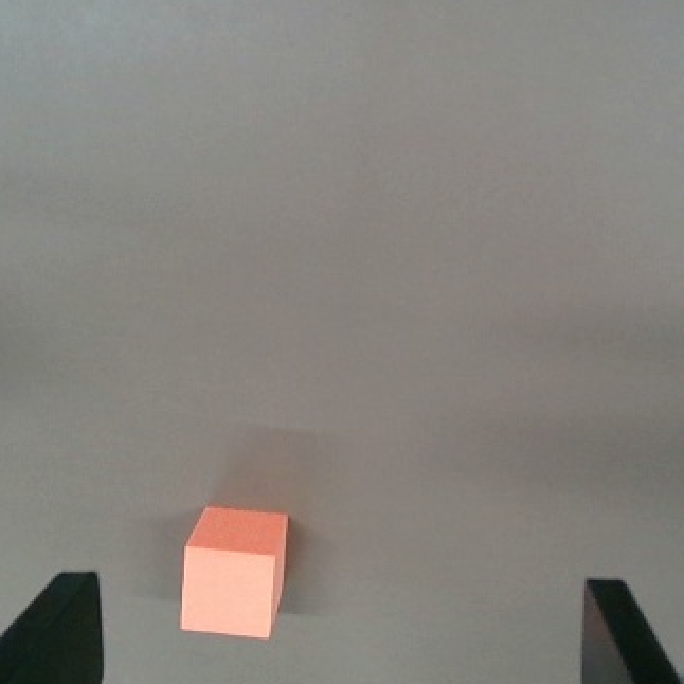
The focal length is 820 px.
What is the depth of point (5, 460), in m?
0.586
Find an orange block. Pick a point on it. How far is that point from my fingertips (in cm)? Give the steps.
Where the fingertips would meet: pixel (349, 593), depth ≈ 16.4 cm
Orange block: pixel (236, 547), depth ≈ 55.1 cm
Ahead = object depth − fingertip depth = 55.1 − 16.4 = 38.7 cm
Right of the fingertips ≈ -10.2 cm
Down from the fingertips ≈ 11.0 cm
Distance = √(ahead² + right² + down²) = √(38.7² + (-10.2)² + 11.0²) = 41.5 cm
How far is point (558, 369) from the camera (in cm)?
57.1
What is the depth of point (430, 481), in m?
0.590
